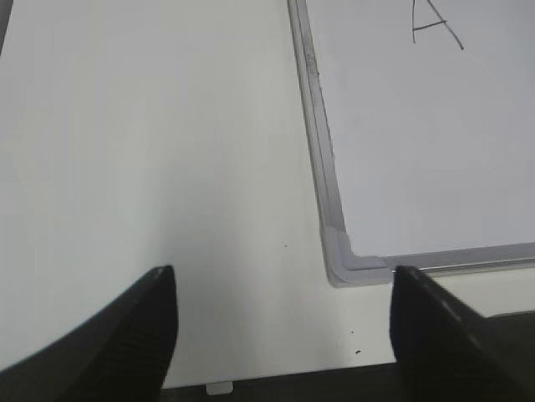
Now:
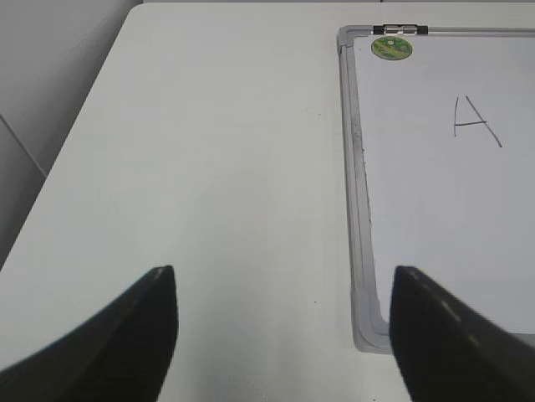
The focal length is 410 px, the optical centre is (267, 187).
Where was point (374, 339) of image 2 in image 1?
[346, 276]
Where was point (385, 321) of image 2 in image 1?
[357, 255]
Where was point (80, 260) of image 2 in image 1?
[33, 240]
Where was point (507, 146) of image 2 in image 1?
[468, 49]
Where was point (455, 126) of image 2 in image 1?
[413, 30]
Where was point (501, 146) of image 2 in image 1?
[462, 48]
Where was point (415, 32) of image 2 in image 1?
out of view
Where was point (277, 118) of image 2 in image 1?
[220, 47]
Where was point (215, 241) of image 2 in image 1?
[174, 199]
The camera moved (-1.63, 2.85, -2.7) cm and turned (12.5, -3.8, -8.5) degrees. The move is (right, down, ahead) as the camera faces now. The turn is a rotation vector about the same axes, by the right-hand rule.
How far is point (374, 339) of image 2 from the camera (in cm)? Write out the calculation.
In image 1: (346, 276)
Lens distortion: small
With the camera's turn undone = (346, 276) rotated by (-12.5, 3.8, 8.5) degrees = (360, 392)
Parallax in y = 392 − 339 = 53 px
Pixels from centre = 392 − 187 = 205 px
Depth = (focal length × move down − pixels from centre × move ahead) / parallax = (410 × 2.85 − 205 × (-2.7)) / 53 = (1168.5 − (-553.5)) / 53 = 1722 / 53 = 32.5 cm
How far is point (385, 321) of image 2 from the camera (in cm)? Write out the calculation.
In image 1: (357, 255)
Lens distortion: small
With the camera's turn undone = (357, 255) rotated by (-12.5, 3.8, 8.5) degrees = (374, 370)
Parallax in y = 370 − 321 = 49 px
Pixels from centre = 370 − 187 = 183 px
Depth = (focal length × move down − pixels from centre × move ahead) / parallax = (410 × 2.85 − 183 × (-2.7)) / 49 = (1168.5 − (-494.1)) / 49 = 1662.6 / 49 = 33.9 cm
